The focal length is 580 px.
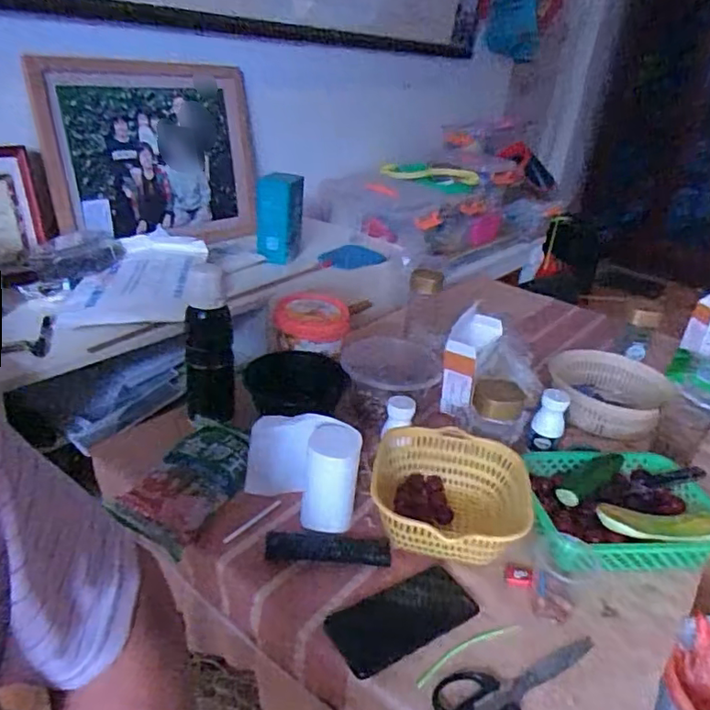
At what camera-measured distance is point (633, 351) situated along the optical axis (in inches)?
44.92

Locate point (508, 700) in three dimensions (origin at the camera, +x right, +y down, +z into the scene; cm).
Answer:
(14.8, 33.3, 56.3)

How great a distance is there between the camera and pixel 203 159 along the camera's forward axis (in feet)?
4.270

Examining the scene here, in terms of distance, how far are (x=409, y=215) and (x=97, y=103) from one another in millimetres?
762

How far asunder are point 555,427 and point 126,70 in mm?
1032

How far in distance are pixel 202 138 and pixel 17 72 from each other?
1.208 feet

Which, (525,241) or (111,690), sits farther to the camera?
(525,241)

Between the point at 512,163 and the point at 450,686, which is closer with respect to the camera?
the point at 450,686

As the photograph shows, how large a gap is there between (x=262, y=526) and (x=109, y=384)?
43.7cm

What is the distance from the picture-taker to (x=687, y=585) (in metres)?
0.718

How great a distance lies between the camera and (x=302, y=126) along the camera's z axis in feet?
4.975

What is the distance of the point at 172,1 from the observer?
3.890ft

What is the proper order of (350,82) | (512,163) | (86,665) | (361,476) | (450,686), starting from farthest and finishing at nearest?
(512,163) → (350,82) → (361,476) → (450,686) → (86,665)

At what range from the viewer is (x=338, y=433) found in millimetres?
711

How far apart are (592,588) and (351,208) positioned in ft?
3.795

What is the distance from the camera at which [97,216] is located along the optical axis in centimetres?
113.5

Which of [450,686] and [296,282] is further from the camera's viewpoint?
[296,282]

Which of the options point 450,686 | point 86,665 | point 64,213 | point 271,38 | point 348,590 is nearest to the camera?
point 86,665

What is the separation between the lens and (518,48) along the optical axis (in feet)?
6.775

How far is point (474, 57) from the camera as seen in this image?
196.2 cm

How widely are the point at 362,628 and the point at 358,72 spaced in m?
1.397

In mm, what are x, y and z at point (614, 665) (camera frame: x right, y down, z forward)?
(268, 321, 603)

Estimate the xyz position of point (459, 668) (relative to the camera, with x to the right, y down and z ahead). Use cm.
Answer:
(10.4, 31.4, 58.5)
